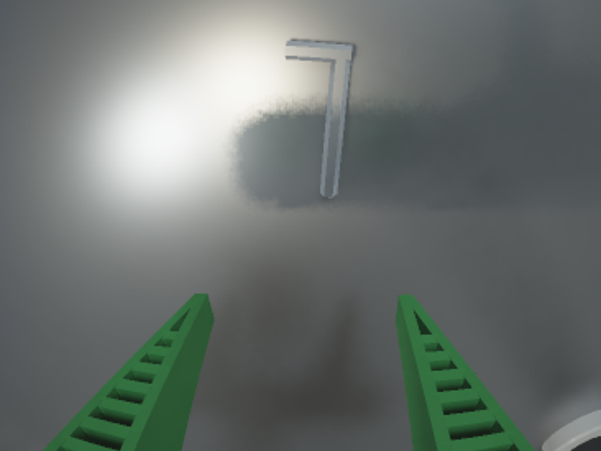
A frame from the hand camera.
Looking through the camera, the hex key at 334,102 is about 13 cm away.
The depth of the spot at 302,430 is 26 cm.
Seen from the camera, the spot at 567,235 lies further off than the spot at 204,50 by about 2 cm.
